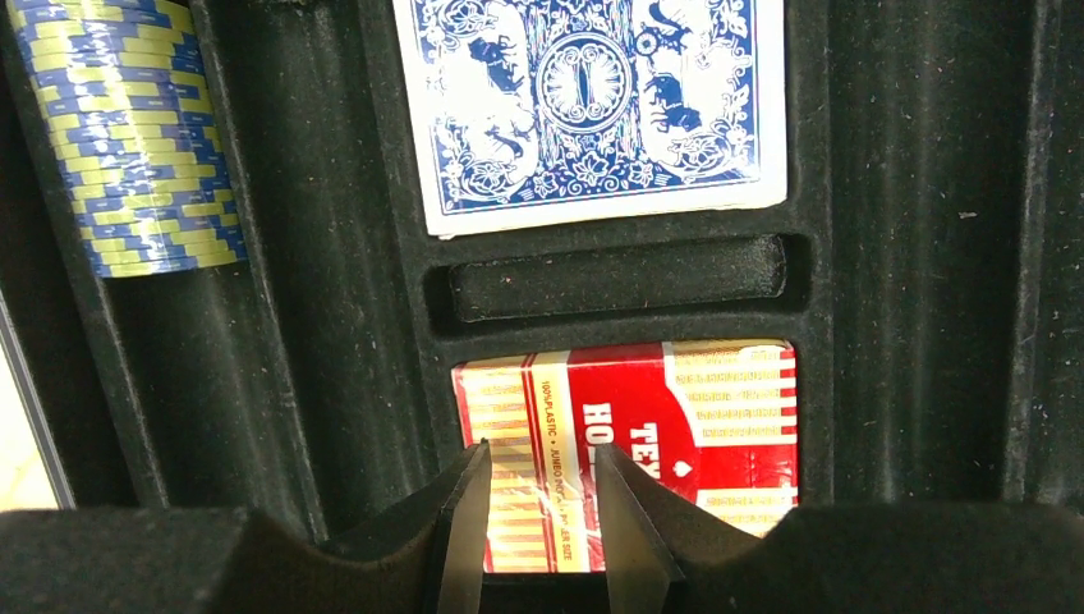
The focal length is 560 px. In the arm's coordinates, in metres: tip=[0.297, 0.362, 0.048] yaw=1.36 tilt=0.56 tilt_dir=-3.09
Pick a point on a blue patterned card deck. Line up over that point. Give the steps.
Blue patterned card deck: at (596, 105)
Where the gripper would land: (547, 439)
Offset right in the image ≈ 0.013 m
Offset up in the image ≈ 0.087 m
Image right, in the arm's axes = (cos(yaw), sin(yaw)) = (cos(1.36), sin(1.36)) = (0.209, 0.978)
Image up, in the arm's axes = (-sin(yaw), cos(yaw)) = (-0.978, 0.209)
Move = offset right × image right + offset up × image up = 0.013 × (0.209, 0.978) + 0.087 × (-0.978, 0.209) = (-0.082, 0.031) m
Goal = tip + move = (0.297, 0.362) + (-0.082, 0.031) = (0.215, 0.393) m
Length of the move = √((-0.082)² + 0.031²) = 0.088 m
Lined up before the move (within 0.02 m)? 0.088 ≥ 0.02, so no
